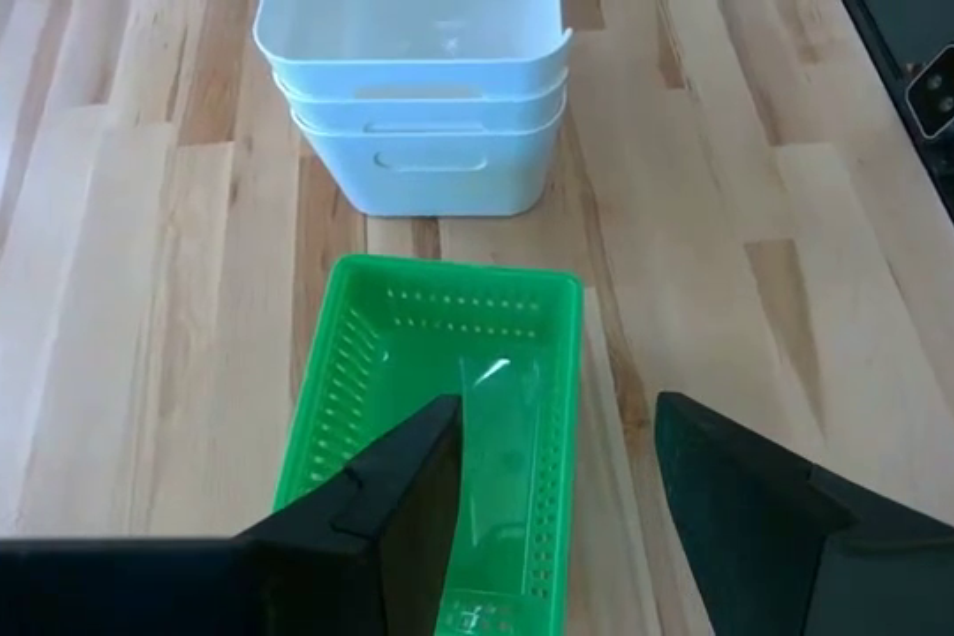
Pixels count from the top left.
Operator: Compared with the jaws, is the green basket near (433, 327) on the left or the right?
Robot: left
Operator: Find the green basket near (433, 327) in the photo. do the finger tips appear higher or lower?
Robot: Lower.
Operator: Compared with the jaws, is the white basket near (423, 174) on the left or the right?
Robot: left
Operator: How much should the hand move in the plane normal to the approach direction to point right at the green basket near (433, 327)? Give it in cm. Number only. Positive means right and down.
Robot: (-5.4, 5.0)
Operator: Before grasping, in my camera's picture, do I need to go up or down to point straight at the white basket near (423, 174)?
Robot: up
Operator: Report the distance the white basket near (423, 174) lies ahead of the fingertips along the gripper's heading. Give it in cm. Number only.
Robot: 21.7
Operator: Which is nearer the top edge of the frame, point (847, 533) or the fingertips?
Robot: The fingertips.
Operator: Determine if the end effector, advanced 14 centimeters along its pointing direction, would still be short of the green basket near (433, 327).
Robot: Yes.
